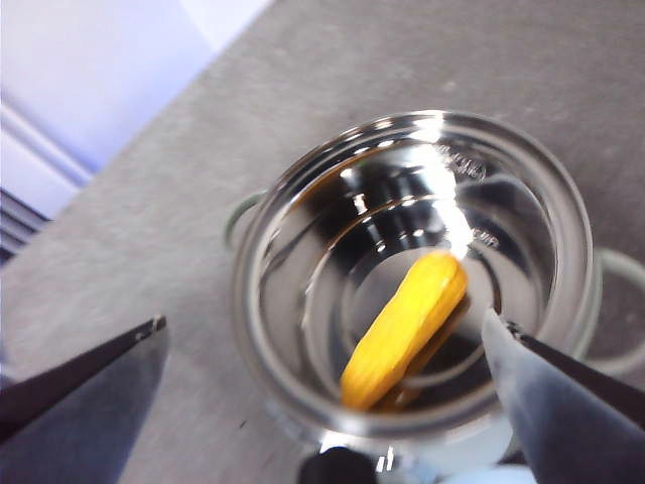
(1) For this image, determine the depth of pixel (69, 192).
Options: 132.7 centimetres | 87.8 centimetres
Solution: 132.7 centimetres
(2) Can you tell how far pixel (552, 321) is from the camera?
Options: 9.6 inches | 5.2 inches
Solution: 9.6 inches
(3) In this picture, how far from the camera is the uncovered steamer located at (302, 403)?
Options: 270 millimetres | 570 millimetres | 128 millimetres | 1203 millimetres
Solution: 270 millimetres
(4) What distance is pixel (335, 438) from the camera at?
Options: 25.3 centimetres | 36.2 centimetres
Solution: 25.3 centimetres
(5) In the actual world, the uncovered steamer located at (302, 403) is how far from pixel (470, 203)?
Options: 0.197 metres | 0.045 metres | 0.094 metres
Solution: 0.197 metres
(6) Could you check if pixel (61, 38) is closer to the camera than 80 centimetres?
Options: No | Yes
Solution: No
